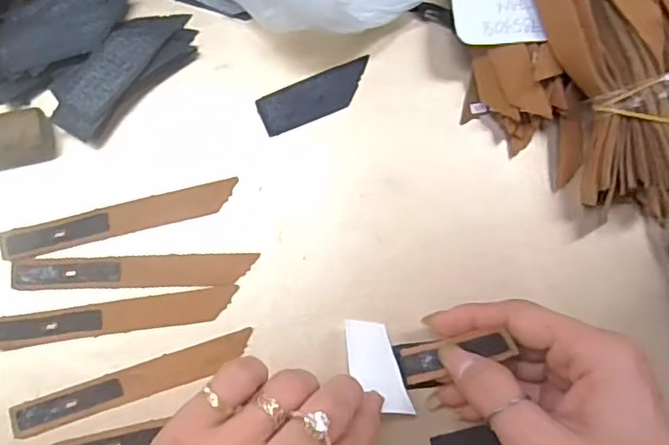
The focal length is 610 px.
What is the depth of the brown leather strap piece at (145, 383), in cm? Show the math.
Edge pixels: (11, 425), (246, 345)
Physical size ~ 12.6 cm
Apparent size = sqrt((246 - 11)**2 + (425 - 345)**2) = 248 px
Depth = focal length * physical size / apparent size = 610 * 12.6 / 248 = 31.0 cm
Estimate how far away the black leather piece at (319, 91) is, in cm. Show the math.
Edge pixels: (256, 108), (367, 63)
Physical size ~ 6.5 cm
Apparent size = sqrt((367 - 256)**2 + (108 - 63)**2) = 120 px
Depth = focal length * physical size / apparent size = 610 * 6.5 / 120 = 33.0 cm
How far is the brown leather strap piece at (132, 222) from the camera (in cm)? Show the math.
Edge pixels: (0, 248), (233, 192)
Physical size ~ 12.6 cm
Apparent size = sqrt((233 - 0)**2 + (248 - 192)**2) = 240 px
Depth = focal length * physical size / apparent size = 610 * 12.6 / 240 = 32.0 cm
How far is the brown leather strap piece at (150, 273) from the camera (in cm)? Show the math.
Edge pixels: (11, 274), (251, 268)
Physical size ~ 12.5 cm
Apparent size = sqrt((251 - 11)**2 + (274 - 268)**2) = 240 px
Depth = focal length * physical size / apparent size = 610 * 12.5 / 240 = 31.8 cm
